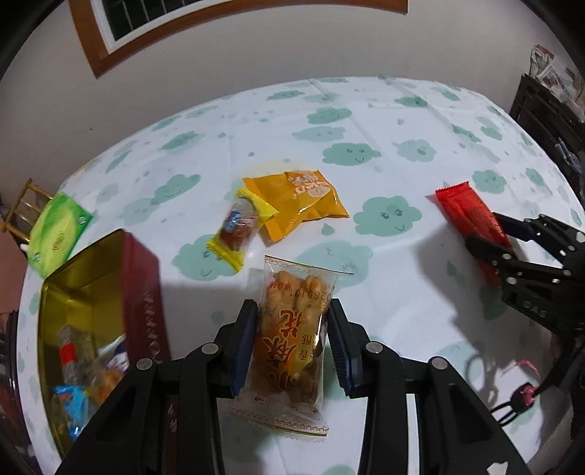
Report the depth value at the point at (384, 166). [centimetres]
22.0cm.
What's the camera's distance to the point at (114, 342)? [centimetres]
14.0cm.
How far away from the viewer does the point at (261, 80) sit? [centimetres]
68.5cm.
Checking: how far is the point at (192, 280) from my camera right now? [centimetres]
17.8cm.
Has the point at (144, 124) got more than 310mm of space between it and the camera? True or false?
True.
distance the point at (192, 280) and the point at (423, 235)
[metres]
0.205m.
